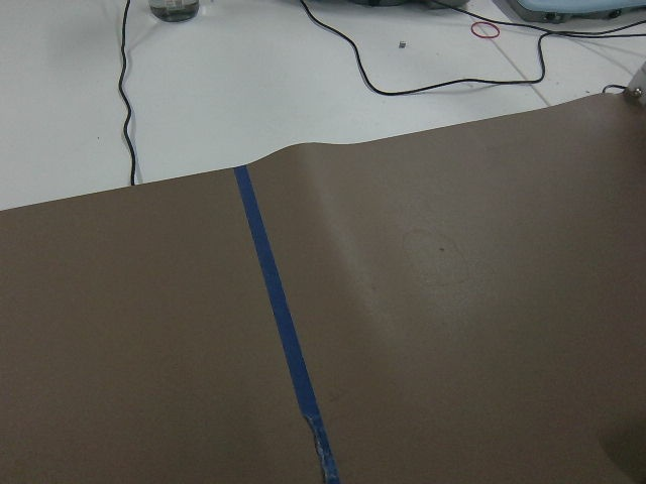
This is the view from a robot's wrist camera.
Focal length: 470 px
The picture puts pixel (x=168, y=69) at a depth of 60.2 cm.
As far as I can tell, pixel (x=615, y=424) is 26.7 cm from the camera.
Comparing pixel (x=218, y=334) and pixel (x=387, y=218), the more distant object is pixel (x=387, y=218).
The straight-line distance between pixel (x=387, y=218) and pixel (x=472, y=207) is 6.8 cm.
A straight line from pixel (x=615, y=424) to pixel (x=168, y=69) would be 59.5 cm long.
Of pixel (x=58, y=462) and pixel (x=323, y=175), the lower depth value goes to pixel (x=58, y=462).
